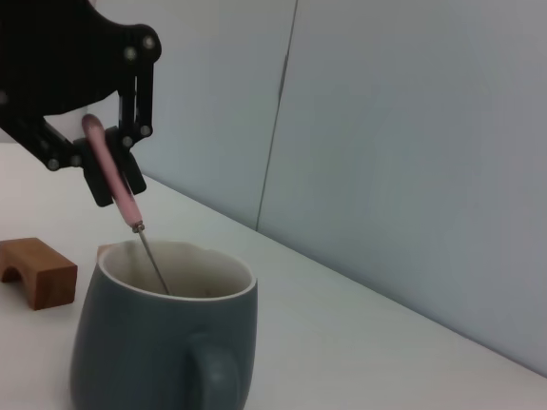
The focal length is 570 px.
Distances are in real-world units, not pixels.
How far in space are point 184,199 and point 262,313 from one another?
32.0cm

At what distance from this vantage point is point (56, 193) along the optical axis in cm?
66.5

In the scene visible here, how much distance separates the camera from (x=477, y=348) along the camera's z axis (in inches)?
18.88

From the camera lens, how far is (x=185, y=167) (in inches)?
30.36

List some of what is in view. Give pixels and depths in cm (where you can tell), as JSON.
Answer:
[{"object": "pink spoon", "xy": [111, 173]}, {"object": "cup", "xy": [161, 344], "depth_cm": 25.8}]

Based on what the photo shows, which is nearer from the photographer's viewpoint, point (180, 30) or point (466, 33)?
point (466, 33)

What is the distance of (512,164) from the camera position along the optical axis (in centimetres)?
46.4

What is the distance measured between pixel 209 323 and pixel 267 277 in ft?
0.91

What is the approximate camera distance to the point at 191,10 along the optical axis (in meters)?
0.73

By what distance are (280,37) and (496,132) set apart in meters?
0.27

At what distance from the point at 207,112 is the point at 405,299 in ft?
1.13

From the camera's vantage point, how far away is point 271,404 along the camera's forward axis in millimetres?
345

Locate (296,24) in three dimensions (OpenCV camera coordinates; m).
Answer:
(0.024, -0.192, 0.614)

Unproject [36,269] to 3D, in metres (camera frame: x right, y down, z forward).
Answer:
(-0.158, 0.043, 0.392)

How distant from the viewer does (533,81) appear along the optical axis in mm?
448

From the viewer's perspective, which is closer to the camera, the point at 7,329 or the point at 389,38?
the point at 7,329

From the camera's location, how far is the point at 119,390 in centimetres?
26.3

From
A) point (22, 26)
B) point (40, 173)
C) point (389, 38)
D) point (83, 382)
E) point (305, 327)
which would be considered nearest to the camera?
point (22, 26)
